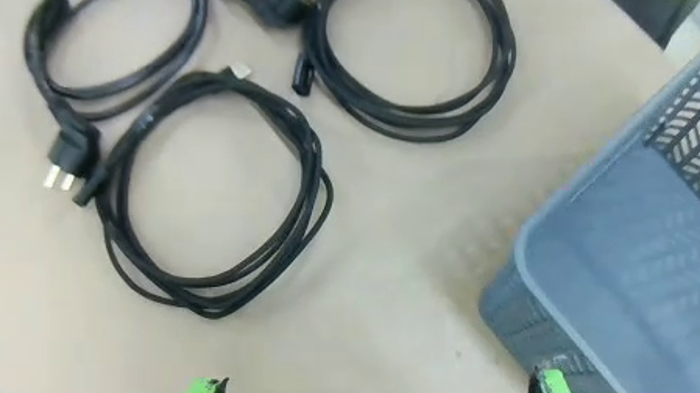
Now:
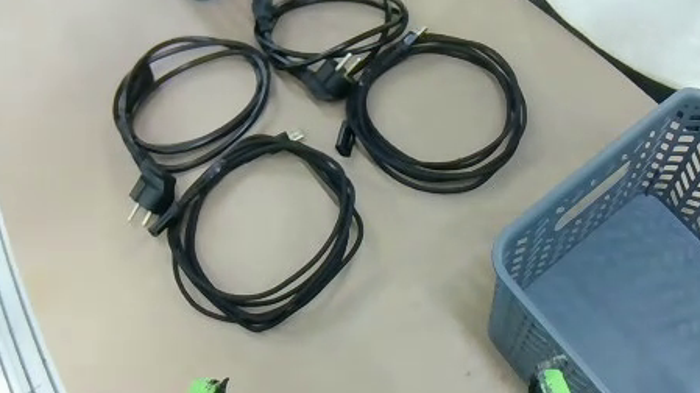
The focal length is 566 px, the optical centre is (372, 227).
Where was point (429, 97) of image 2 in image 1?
[400, 23]
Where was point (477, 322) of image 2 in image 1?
[467, 297]
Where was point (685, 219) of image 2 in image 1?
[686, 177]
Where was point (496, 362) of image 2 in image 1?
[488, 343]
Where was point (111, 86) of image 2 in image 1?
[20, 17]
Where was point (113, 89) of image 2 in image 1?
[23, 22]
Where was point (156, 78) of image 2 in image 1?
[72, 5]
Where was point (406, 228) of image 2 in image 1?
[379, 185]
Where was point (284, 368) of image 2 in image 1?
[248, 360]
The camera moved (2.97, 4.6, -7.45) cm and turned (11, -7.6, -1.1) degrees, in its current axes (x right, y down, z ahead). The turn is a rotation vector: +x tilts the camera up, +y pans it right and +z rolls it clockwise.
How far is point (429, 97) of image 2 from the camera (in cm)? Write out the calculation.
In image 1: (400, 23)
Lens distortion: too large to triangulate
Depth by eye ≈ 52.4 cm
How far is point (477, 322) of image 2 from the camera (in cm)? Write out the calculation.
In image 1: (467, 297)
Lens distortion: small
Without the rotation = (467, 297) rotated by (-11, 7.6, 1.1) degrees = (550, 419)
Disparity in y = 419 - 322 = 97 px
Pixels from centre = 419 - 227 = 192 px
Depth = (focal length · move down - pixels from centre · move ahead) / disparity = (566 · 4.6 - 192 · (-7.45)) / 97 = (2603.6 - (-1430.4)) / 97 = 4034 / 97 = 41.6 cm
